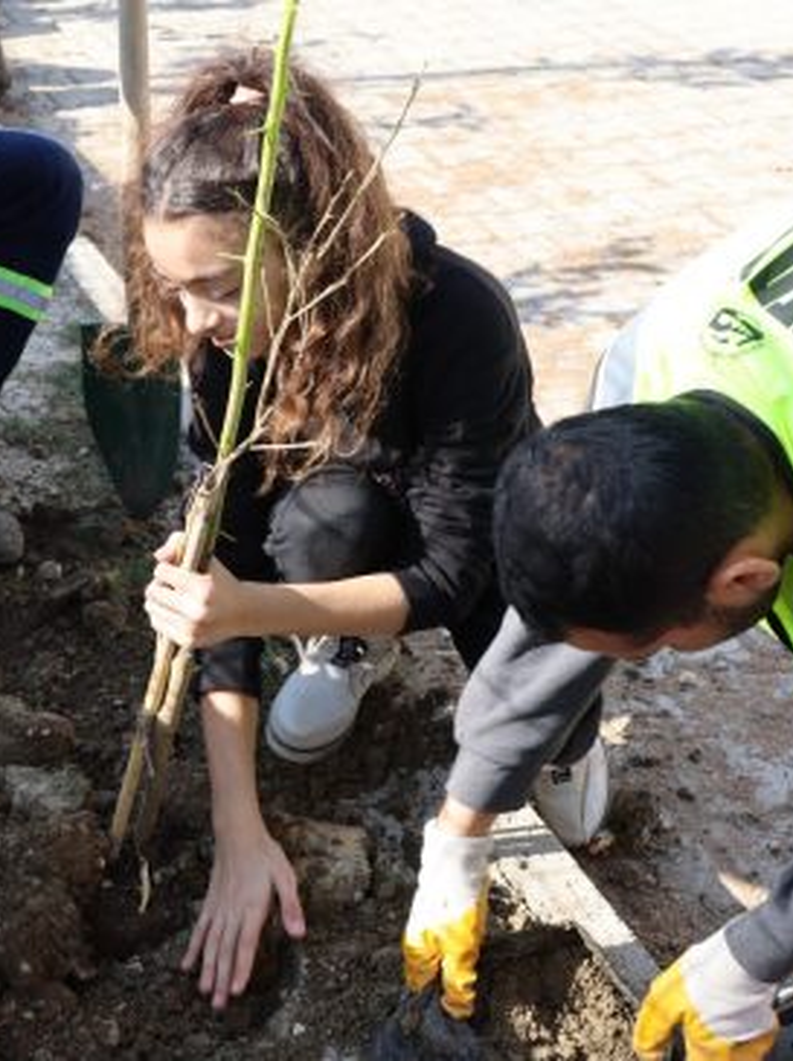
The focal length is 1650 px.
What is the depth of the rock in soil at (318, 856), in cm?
242.0
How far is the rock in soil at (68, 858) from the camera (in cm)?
233.4
